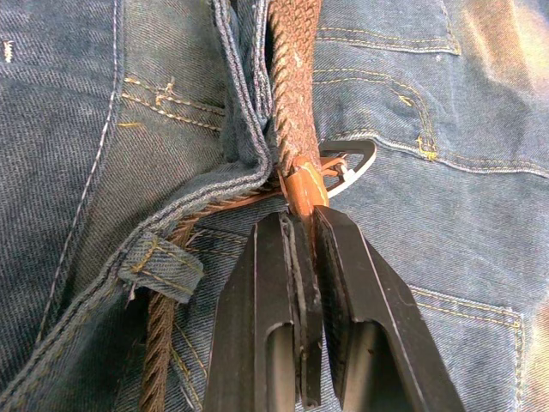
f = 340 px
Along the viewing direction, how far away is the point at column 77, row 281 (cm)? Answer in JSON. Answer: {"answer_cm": 9.6}
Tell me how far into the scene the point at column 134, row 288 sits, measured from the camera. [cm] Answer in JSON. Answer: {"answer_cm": 9.1}
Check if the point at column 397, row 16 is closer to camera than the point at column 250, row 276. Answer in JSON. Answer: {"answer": false}
